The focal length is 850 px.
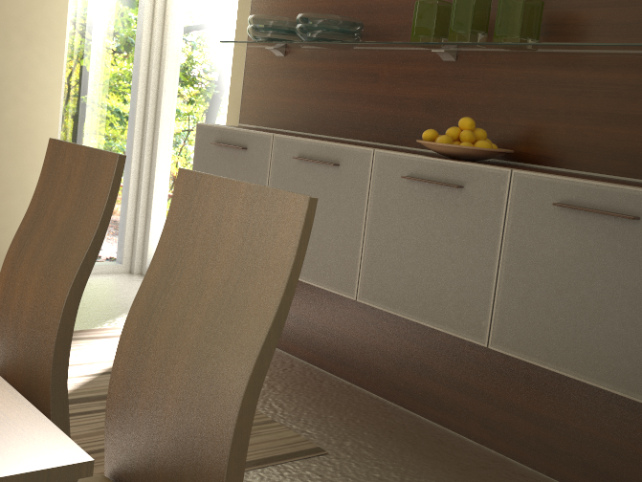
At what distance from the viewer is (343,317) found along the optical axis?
3.73m

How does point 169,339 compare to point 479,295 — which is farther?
point 479,295

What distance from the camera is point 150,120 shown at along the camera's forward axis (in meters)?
5.26

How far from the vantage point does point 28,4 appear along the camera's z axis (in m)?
4.58

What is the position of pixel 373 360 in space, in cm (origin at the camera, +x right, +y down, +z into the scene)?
(22, 50, 360)

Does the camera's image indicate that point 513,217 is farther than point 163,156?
No

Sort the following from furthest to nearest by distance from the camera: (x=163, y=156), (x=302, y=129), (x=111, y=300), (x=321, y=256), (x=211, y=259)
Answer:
(x=163, y=156)
(x=111, y=300)
(x=302, y=129)
(x=321, y=256)
(x=211, y=259)

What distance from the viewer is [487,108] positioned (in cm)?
312

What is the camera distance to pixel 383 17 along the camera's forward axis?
11.6 ft

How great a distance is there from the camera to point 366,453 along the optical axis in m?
2.97

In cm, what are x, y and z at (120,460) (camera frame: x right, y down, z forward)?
(-35, 38, 147)

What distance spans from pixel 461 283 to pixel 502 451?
0.72 metres

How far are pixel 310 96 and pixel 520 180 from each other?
5.00ft

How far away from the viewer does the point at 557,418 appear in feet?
9.58

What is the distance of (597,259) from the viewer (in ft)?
7.90

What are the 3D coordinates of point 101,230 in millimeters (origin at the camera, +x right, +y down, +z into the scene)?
(-437, -22, 1679)

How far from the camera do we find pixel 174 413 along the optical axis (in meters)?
1.34

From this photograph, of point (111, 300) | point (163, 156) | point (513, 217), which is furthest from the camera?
point (163, 156)

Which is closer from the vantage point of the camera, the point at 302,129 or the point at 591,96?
the point at 591,96

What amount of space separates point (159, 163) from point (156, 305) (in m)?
3.94

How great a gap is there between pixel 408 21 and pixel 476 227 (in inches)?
43.3

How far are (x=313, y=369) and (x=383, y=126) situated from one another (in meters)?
1.14

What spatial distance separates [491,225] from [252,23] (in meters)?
1.62
